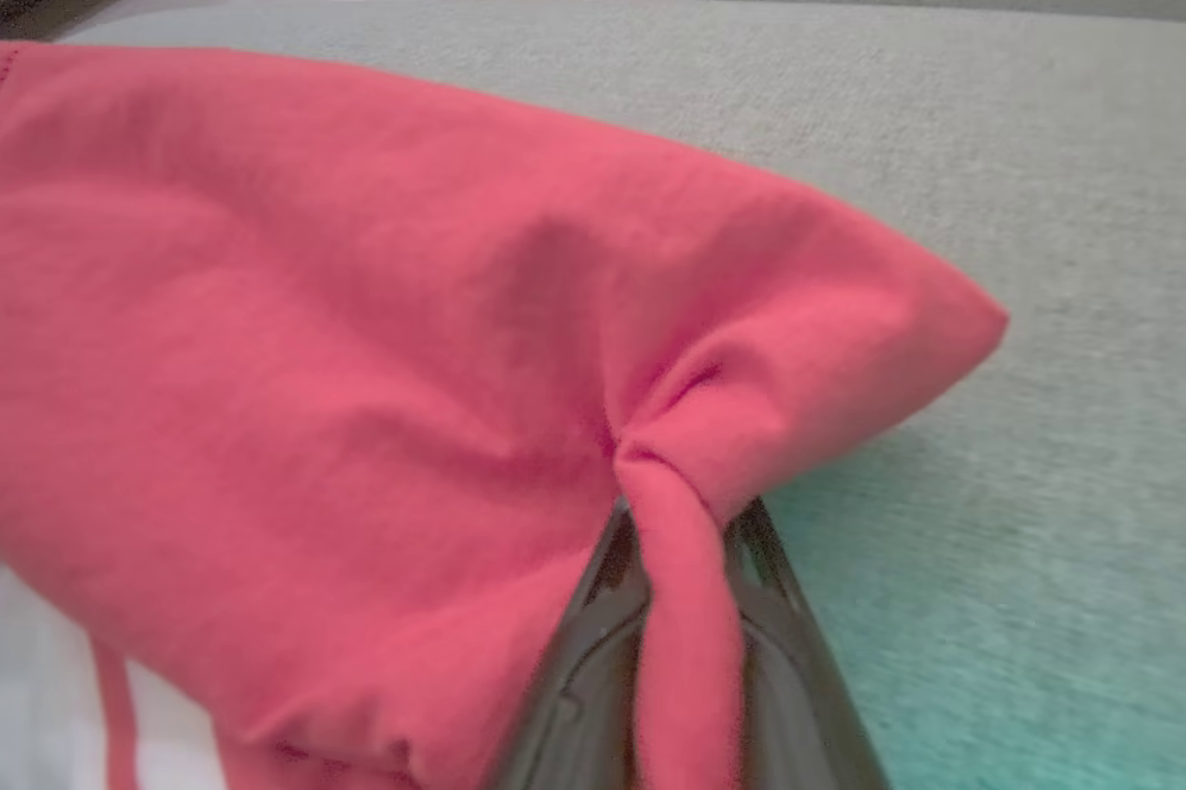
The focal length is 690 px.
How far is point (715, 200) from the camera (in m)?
0.09
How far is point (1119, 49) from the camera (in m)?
0.19
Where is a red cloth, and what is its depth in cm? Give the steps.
Position in the image: (277, 324)
Edge pixels: (187, 692), (487, 96)
Apparent size = sqrt((487 - 187)^2 + (692 - 96)^2) = 667 px
Physical size: about 9.6 cm
Depth = focal length * physical size / apparent size = 690 * 9.6 / 667 = 9.9 cm
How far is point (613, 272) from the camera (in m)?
0.10
